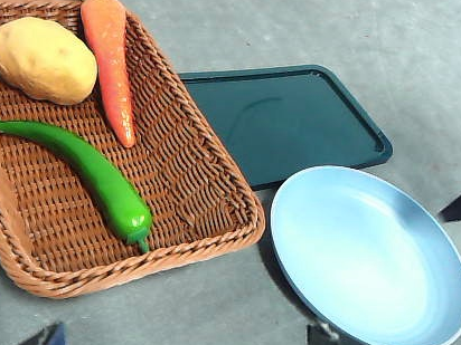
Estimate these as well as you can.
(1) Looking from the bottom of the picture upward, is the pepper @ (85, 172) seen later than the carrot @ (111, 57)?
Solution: no
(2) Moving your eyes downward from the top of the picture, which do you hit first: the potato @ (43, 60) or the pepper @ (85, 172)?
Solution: the potato
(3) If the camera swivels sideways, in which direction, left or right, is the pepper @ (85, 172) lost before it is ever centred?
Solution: right
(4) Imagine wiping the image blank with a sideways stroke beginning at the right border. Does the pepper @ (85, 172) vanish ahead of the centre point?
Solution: no
